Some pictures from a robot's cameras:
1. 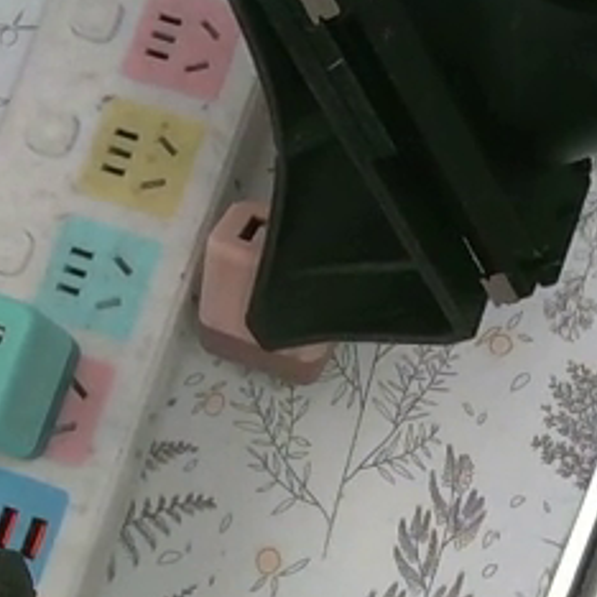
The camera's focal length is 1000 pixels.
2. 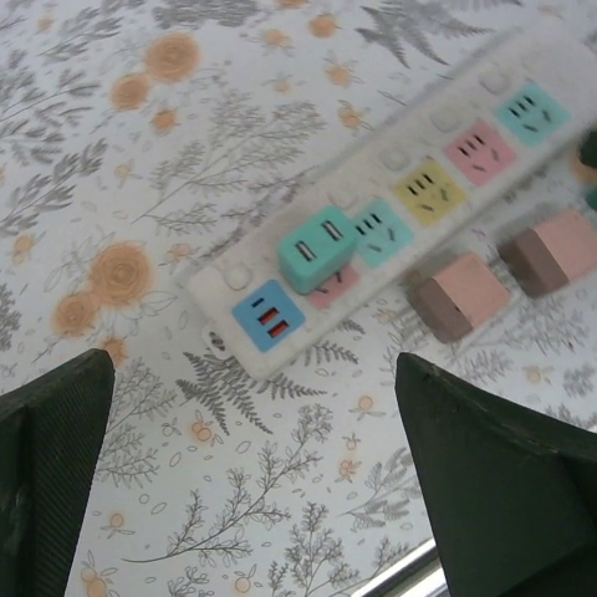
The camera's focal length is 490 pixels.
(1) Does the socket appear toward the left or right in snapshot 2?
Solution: right
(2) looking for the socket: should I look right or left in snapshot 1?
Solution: left
